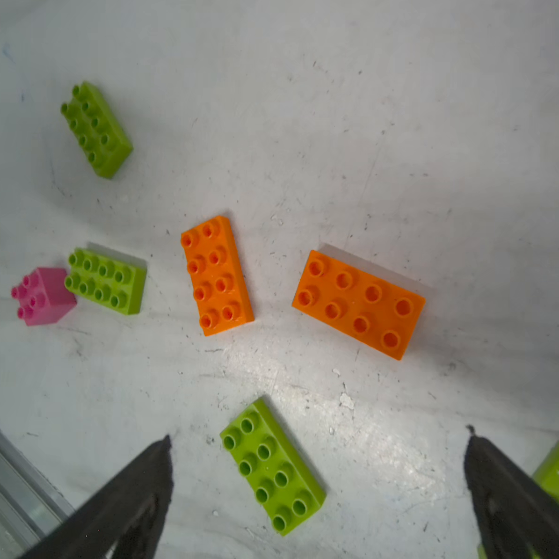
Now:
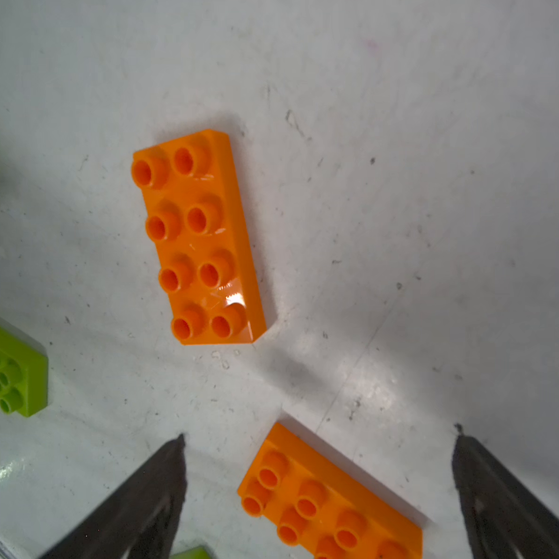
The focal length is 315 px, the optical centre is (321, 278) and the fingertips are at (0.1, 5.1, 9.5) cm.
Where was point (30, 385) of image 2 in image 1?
[134, 287]
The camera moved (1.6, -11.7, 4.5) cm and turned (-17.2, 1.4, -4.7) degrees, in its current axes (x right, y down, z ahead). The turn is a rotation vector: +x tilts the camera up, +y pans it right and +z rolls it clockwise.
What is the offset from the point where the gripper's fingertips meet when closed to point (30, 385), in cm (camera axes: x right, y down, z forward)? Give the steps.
In image 1: (134, 287)
Lens distortion: small
Corrected for the turn = (134, 287) rotated by (17.2, -1.4, 4.7) degrees = (118, 173)
Disparity in y = 173 − 385 = -212 px
Pixels from centre = 173 − 278 = -105 px
Depth = (focal length × move down − pixels from centre × move ahead) / disparity = (315 × (-11.7) − (-105) × 4.5) / (-212) = (-3685.5 − (-472.5)) / (-212) = -3213 / (-212) = 15.2 cm
Right of the camera ≈ -14.1 cm
Down from the camera ≈ 4.8 cm
From the fingertips = (right, down, depth) − fingertips = (-14.1, 4.8, 15.2) − (0.1, 5.1, 9.5) = (-14.2, -0.3, 5.7) cm
Is that point where the fingertips would close? no
